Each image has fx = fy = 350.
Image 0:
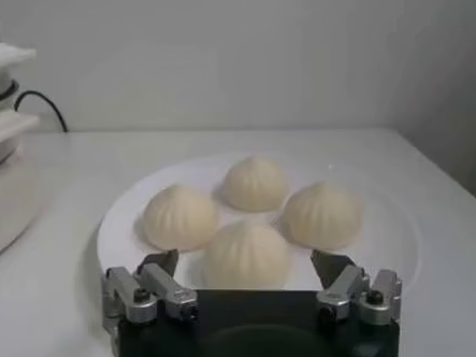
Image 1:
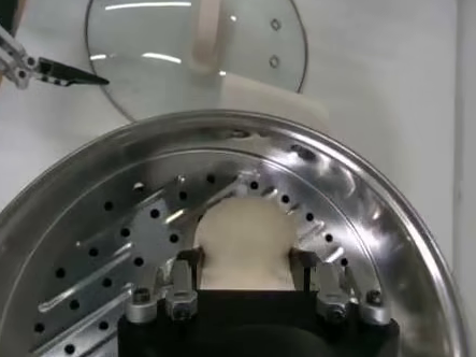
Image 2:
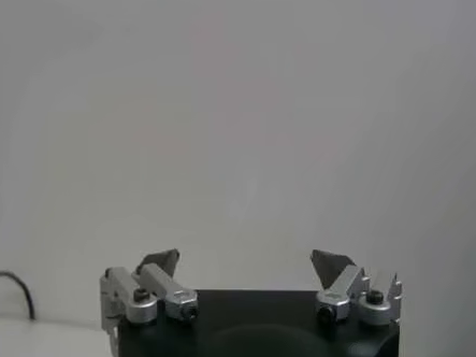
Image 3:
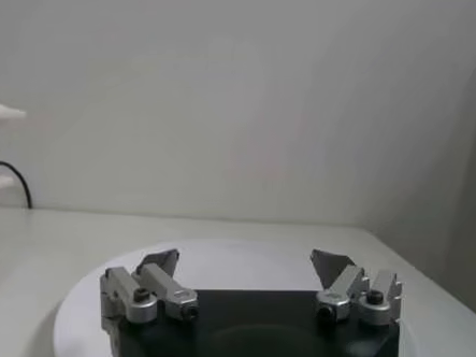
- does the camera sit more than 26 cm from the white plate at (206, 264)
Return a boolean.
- true
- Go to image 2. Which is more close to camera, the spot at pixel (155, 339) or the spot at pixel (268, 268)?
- the spot at pixel (155, 339)
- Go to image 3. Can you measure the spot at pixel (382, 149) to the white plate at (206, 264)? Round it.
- about 42 cm
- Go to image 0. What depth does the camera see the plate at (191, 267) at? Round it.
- about 33 cm
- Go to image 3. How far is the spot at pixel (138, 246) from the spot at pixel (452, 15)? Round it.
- about 66 cm
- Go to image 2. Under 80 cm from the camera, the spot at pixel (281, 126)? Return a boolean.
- true
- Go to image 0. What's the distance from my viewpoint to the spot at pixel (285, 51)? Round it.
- about 60 cm
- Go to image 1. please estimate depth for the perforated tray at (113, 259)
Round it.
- about 25 cm
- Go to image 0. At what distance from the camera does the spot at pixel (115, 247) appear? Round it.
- about 33 cm
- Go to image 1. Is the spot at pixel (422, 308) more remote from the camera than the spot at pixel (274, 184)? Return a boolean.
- false
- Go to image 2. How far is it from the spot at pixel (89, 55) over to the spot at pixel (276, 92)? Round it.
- about 28 cm
